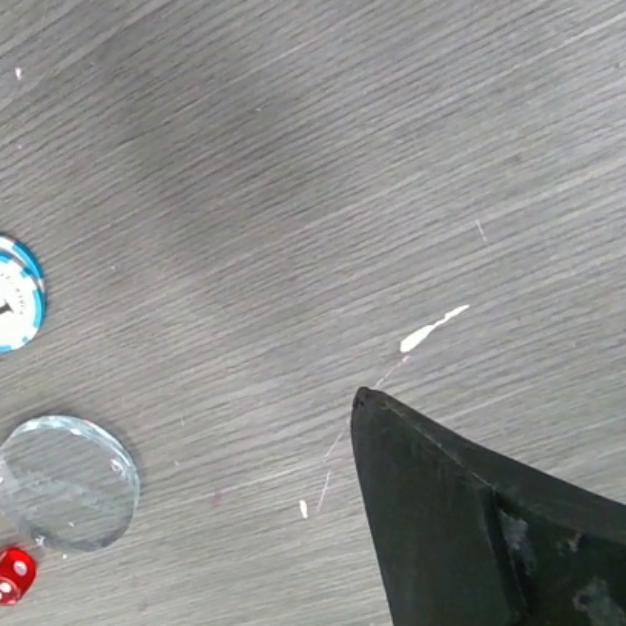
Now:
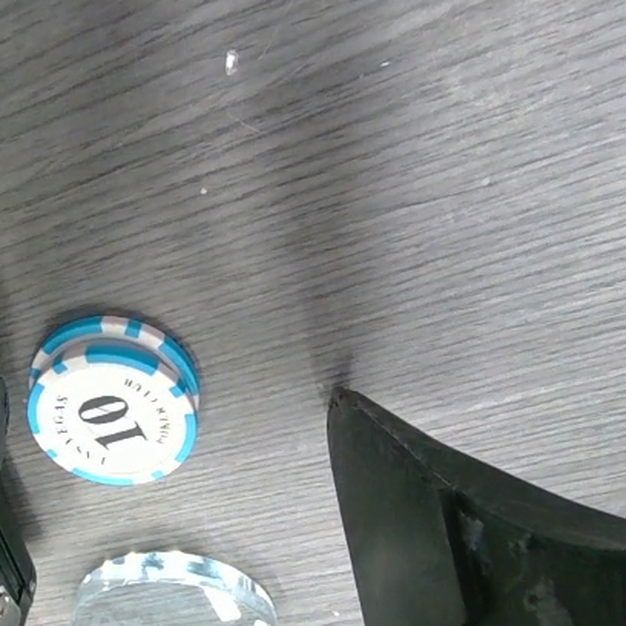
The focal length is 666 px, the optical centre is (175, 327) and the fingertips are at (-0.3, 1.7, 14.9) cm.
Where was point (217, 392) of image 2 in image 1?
[55, 279]
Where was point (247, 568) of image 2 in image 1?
[106, 425]
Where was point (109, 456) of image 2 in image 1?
out of view
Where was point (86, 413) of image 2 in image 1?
out of view
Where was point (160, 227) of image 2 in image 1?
[1, 172]
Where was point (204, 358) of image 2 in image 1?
[42, 255]
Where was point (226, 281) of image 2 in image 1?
[43, 201]
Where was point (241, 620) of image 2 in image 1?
[107, 466]
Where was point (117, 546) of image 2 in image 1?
[19, 414]
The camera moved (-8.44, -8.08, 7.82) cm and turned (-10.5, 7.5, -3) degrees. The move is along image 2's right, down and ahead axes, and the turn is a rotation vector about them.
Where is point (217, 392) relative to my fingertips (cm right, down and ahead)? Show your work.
Same point in image 1: (55, 279)
Lens distortion: small
With the camera's turn undone = (55, 279) rotated by (10.5, -7.5, 3) degrees = (-37, 140)
Shift in x = -37 − 217 = -254 px
Pixels from centre = -37 − 175 = -212 px
Depth = (focal length × move right − pixels from centre × move ahead) / shift = (666 × (-8.44) − (-212) × 7.82) / (-254) = (-5621.04 − (-1657.84)) / (-254) = -3963.2 / (-254) = 15.6 cm
Right of the camera = (x − centre x) × depth / focal length = (217 − 175) × 15.6 / 666 = 1.0 cm
Down from the camera = (y − centre y) × depth / focal length = (392 − 327) × 15.6 / 666 = 1.5 cm
Offset = (right, down, depth) − fingertips = (1.0, 1.5, 15.6) − (-0.3, 1.7, 14.9) = (1.3, -0.2, 0.7) cm
Between the fingers? maybe
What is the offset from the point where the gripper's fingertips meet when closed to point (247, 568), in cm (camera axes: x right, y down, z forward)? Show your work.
Same point in image 1: (106, 425)
Lens distortion: small
With the camera's turn undone = (106, 425) rotated by (10.5, -7.5, 3) degrees = (15, 297)
Shift in y = 297 − 568 = -271 px
Pixels from centre = 297 − 327 = -30 px
Depth = (focal length × move down − pixels from centre × move ahead) / shift = (666 × (-8.08) − (-30) × 7.82) / (-271) = (-5381.28 − (-234.6)) / (-271) = -5146.68 / (-271) = 19.0 cm
Right of the camera = (x − centre x) × depth / focal length = (247 − 175) × 19.0 / 666 = 2.1 cm
Down from the camera = (y − centre y) × depth / focal length = (568 − 327) × 19.0 / 666 = 6.9 cm
Offset = (right, down, depth) − fingertips = (2.1, 6.9, 19.0) − (-0.3, 1.7, 14.9) = (2.4, 5.2, 4.1) cm
Between the fingers? no
